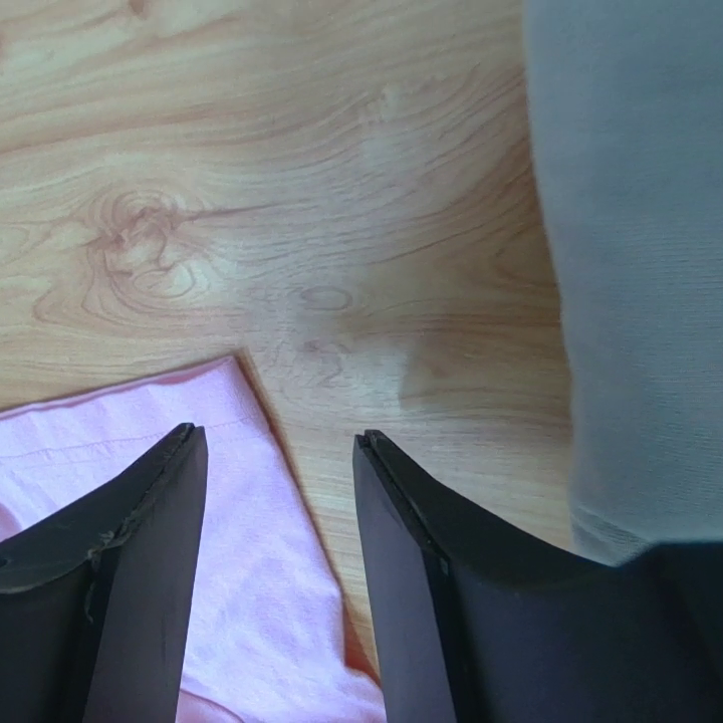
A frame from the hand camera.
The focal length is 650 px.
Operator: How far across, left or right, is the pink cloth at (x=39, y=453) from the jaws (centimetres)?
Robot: 9.2 centimetres to the left
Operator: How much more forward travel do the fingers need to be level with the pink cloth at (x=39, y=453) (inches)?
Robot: 1.9 inches
